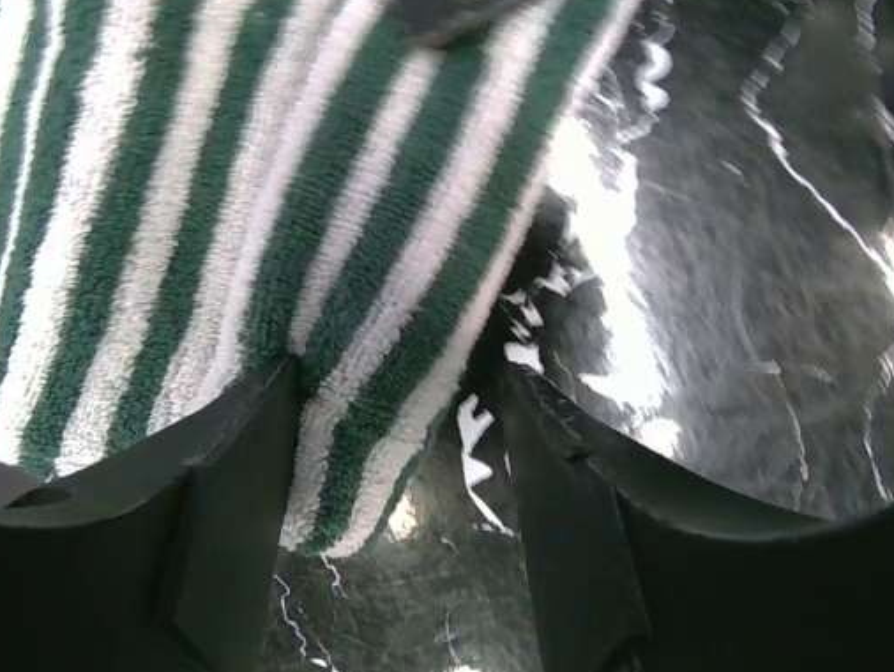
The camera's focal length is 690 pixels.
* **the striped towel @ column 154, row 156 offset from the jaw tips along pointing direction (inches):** 1.0
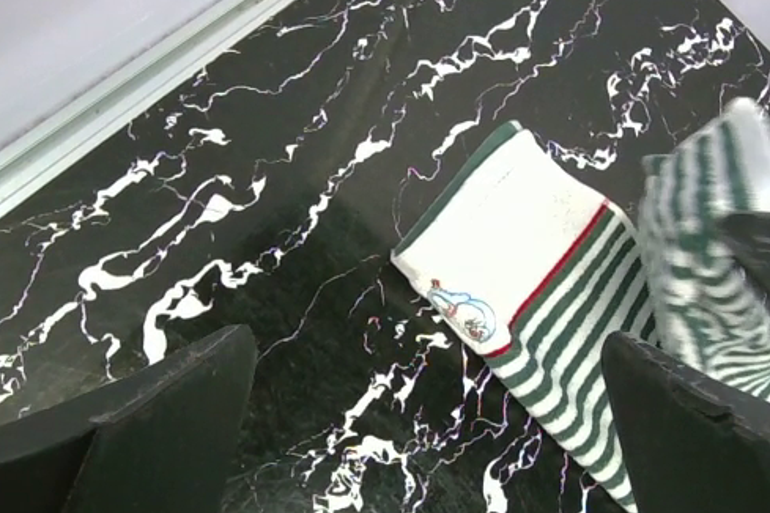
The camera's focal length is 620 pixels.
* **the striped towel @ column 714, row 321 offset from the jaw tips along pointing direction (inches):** 3.7
